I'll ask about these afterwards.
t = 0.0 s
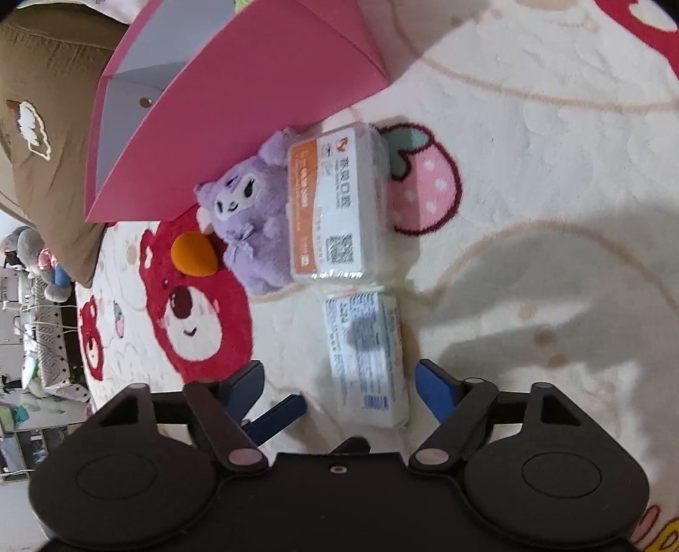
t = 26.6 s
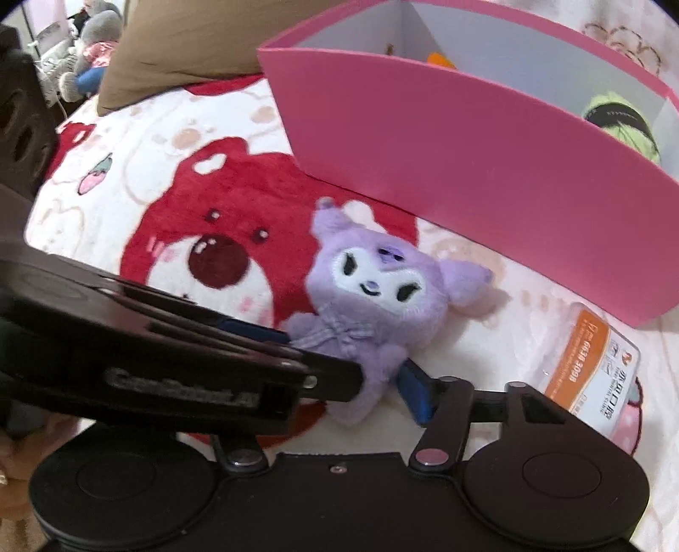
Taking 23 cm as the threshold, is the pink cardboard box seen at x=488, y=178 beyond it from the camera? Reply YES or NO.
NO
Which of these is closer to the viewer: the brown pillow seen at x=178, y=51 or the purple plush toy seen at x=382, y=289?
purple plush toy
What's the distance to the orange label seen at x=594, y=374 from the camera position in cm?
11.2
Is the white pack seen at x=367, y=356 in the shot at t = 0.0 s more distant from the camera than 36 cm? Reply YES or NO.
NO
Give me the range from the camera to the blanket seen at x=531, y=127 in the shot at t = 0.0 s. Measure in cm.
12.1
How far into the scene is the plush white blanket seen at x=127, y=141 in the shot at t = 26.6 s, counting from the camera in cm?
33.5
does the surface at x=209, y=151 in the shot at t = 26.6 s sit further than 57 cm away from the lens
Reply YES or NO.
NO
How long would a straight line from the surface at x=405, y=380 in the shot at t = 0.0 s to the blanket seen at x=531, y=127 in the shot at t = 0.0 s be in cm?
15.4
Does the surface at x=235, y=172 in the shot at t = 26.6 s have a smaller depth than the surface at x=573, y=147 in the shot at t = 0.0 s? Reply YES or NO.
NO
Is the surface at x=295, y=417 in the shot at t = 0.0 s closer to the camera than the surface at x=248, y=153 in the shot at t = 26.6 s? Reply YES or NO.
YES
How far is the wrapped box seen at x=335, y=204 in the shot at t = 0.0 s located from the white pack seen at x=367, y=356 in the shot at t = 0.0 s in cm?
8.5
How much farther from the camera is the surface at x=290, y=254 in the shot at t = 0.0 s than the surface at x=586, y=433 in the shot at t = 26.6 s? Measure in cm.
13.8
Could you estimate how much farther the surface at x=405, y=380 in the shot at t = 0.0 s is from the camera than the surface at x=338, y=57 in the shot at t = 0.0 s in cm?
4.2
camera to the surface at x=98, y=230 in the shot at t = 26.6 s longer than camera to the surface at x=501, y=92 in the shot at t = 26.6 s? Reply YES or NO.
YES
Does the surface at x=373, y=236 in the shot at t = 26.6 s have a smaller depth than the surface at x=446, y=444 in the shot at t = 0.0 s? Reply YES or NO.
NO
